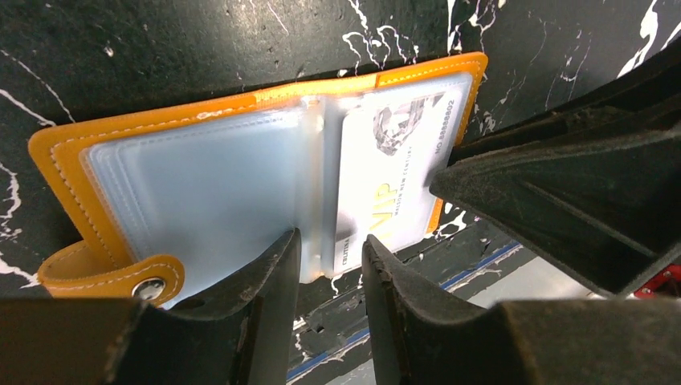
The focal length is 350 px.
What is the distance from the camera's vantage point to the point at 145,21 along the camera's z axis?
84 millimetres

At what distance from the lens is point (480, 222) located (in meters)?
0.249

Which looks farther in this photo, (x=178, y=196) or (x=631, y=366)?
(x=178, y=196)

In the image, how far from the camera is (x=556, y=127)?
0.140 meters

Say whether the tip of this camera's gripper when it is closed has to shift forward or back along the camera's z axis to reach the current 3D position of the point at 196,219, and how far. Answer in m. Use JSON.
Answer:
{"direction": "back", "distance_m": 0.036}

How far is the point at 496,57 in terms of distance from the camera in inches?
5.95

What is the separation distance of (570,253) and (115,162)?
6.29 inches

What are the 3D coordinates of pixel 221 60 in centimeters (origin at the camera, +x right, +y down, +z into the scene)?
(-3.2, -3.9, 9.8)

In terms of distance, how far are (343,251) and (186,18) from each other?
117mm

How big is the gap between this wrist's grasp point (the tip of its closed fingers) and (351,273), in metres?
0.061

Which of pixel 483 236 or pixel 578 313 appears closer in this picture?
pixel 578 313

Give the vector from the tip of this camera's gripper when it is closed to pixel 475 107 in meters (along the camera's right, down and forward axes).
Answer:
(0.069, -0.060, 0.016)

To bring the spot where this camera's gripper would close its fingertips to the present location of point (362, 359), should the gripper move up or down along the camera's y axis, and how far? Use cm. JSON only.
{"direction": "down", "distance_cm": 12.3}

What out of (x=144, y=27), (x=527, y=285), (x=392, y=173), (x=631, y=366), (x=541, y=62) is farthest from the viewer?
(x=527, y=285)

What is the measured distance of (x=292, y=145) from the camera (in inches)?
4.63

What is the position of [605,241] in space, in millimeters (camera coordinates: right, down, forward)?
(101, 17, 127)

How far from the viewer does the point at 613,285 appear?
0.409ft

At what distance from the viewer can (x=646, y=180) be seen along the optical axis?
4.36 inches

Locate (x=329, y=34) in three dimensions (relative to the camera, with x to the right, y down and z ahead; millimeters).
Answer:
(-1, -51, 109)

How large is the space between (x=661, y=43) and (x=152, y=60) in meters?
0.287

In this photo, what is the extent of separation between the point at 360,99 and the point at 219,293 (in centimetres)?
7.8

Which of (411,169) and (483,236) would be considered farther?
(483,236)

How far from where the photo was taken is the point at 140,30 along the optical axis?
0.085 metres

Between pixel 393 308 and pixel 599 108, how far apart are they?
0.402 feet

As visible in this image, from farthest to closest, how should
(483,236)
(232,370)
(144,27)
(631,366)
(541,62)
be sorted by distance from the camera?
(483,236), (541,62), (144,27), (232,370), (631,366)

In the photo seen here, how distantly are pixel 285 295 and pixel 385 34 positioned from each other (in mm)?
91

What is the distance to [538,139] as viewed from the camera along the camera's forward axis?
0.145m
